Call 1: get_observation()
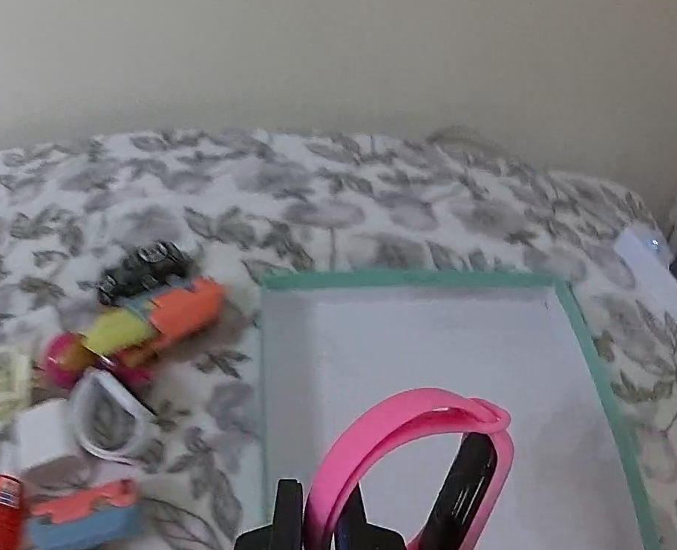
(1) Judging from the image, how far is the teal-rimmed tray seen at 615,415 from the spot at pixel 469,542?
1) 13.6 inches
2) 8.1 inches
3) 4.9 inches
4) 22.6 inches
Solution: 2
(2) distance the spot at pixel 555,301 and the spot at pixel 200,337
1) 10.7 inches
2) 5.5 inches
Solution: 1
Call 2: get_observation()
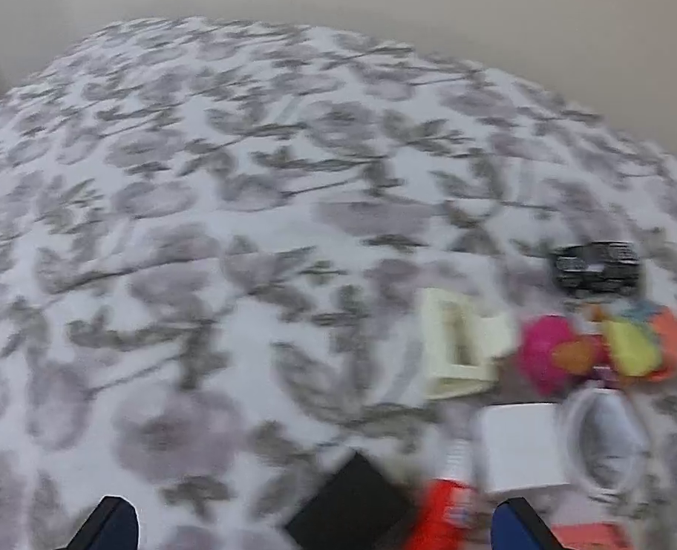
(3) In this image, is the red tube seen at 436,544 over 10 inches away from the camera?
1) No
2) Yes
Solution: 1
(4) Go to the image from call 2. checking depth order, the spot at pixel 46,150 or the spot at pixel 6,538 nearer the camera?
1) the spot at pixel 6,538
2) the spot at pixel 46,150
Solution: 1
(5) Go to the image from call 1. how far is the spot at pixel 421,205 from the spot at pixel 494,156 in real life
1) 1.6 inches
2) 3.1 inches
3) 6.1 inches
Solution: 3
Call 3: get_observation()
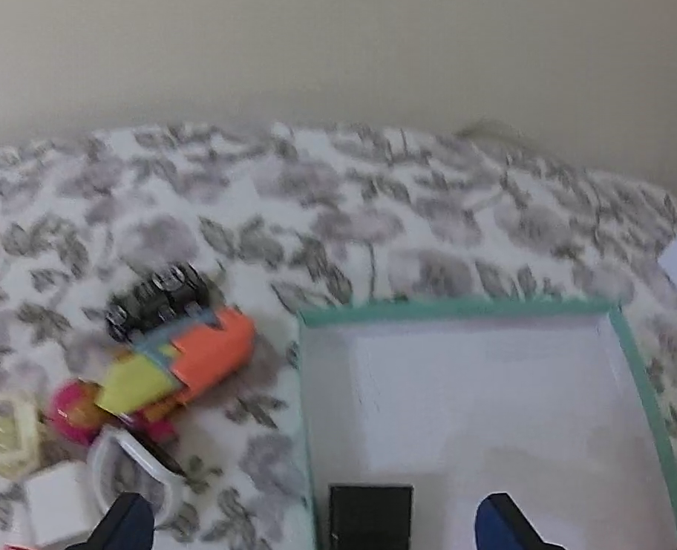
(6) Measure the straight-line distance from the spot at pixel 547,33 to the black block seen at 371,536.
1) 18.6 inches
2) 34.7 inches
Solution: 1
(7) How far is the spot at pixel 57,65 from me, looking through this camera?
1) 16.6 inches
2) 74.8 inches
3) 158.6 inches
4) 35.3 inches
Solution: 1
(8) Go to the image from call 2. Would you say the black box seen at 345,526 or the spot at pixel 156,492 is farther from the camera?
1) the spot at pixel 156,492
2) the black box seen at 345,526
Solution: 1
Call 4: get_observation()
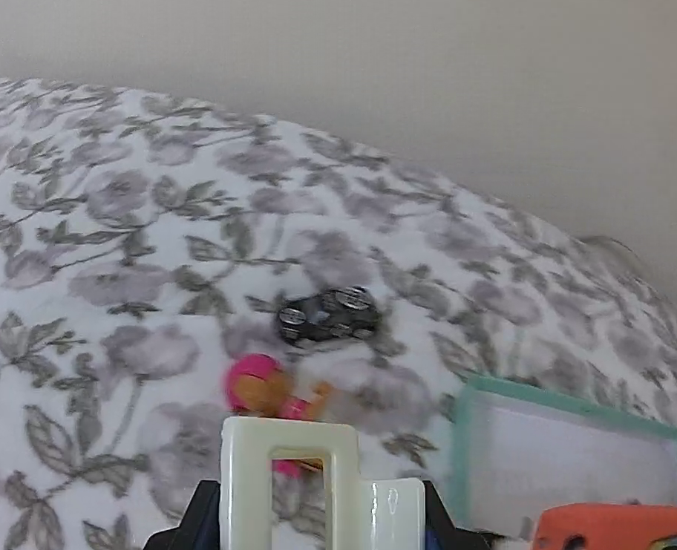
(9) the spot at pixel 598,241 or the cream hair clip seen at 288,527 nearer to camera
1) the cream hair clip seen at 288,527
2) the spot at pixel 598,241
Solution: 1
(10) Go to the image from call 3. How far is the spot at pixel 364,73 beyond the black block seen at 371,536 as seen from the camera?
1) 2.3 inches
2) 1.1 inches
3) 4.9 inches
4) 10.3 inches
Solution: 4
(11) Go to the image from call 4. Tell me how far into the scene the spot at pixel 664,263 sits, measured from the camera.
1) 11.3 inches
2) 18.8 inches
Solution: 2
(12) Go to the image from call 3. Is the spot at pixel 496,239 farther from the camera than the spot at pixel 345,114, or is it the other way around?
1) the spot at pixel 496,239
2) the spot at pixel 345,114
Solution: 2
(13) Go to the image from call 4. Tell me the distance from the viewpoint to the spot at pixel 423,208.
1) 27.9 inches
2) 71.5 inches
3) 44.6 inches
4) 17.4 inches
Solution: 4
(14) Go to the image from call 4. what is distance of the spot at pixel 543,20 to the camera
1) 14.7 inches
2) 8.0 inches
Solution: 1
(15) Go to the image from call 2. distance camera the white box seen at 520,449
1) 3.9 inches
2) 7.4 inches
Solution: 2
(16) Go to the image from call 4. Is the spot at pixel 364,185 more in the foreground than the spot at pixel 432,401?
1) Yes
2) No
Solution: 2
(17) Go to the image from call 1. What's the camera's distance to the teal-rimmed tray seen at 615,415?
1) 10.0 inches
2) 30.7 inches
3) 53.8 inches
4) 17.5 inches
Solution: 1
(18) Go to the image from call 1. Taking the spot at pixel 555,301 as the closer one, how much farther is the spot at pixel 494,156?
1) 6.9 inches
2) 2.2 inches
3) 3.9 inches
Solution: 1
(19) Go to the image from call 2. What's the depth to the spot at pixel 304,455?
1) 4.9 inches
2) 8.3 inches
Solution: 2
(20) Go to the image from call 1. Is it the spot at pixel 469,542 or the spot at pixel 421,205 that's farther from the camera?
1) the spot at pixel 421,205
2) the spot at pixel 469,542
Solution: 1
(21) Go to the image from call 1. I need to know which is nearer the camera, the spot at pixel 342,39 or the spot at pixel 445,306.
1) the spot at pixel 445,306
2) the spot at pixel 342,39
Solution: 1
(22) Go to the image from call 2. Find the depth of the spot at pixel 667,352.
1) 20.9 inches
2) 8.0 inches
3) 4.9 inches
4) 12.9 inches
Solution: 2
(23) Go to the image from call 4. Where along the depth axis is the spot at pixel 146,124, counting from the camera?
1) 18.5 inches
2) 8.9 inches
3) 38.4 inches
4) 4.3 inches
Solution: 1
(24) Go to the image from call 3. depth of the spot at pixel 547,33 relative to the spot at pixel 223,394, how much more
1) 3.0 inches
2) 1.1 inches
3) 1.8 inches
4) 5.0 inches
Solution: 4
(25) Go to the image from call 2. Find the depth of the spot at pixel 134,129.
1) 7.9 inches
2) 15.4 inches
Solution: 2
